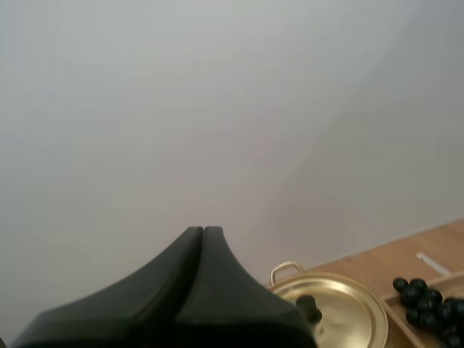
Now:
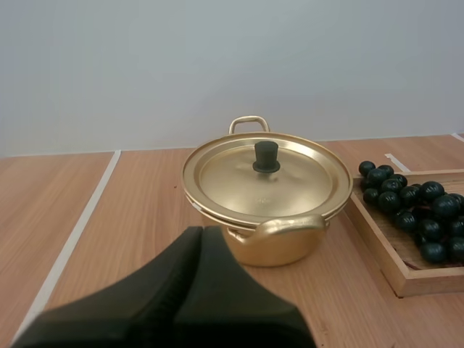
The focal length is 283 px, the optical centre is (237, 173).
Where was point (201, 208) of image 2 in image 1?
out of view
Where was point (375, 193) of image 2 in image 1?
[416, 314]
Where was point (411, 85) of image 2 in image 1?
[413, 188]
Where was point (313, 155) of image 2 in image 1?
[348, 291]
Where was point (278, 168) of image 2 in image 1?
[321, 317]
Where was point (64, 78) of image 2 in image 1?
[133, 263]
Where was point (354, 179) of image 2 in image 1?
[393, 298]
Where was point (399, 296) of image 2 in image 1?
out of view
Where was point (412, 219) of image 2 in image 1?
[457, 340]
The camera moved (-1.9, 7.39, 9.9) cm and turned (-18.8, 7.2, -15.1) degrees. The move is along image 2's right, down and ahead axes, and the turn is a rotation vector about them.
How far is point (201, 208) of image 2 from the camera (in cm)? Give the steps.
Same point in image 1: out of view, so can't triangulate
Estimated depth ≈ 24.8 cm
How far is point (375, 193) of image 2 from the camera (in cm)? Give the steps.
Same point in image 1: (416, 314)
Lens distortion: small
Corrected for the turn = (416, 314) rotated by (18.8, -7.2, 15.1) degrees = (329, 237)
Shift in x = 329 - 375 = -46 px
Pixels from centre = 329 - 237 = 92 px
Depth = (focal length · move right - pixels from centre · move ahead) / shift = (283 · (-1.9) - 92 · 9.9) / (-46) = (-537.7 - 910.8) / (-46) = -1448.5 / (-46) = 31.5 cm
